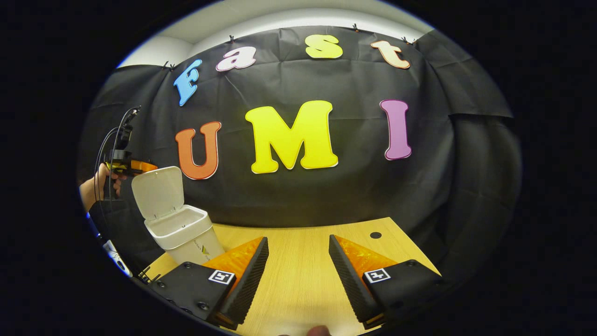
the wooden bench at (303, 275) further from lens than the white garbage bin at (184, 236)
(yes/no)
yes
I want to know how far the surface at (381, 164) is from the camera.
~23.2 inches
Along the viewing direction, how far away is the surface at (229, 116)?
~22.8 inches
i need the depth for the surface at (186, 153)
~23.3 inches
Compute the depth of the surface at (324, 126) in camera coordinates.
~22.3 inches
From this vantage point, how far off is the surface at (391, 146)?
~22.1 inches
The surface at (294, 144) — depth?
~23.1 inches
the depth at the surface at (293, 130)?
~22.7 inches
